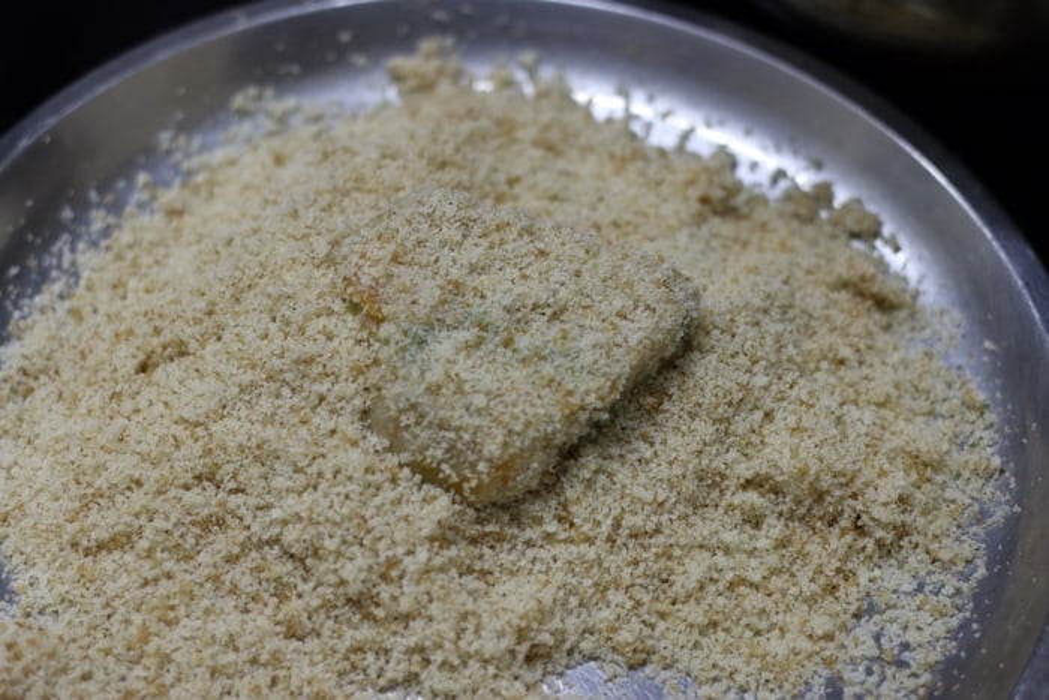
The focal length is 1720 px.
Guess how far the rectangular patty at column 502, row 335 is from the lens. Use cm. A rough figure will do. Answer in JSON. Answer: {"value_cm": 32}
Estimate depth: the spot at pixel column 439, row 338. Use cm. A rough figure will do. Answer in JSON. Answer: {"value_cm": 32}
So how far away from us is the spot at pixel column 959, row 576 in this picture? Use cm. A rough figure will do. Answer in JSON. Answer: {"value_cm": 33}
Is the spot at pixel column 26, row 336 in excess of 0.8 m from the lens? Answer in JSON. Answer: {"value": false}
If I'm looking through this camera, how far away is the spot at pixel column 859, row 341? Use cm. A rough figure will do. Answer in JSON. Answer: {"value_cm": 35}
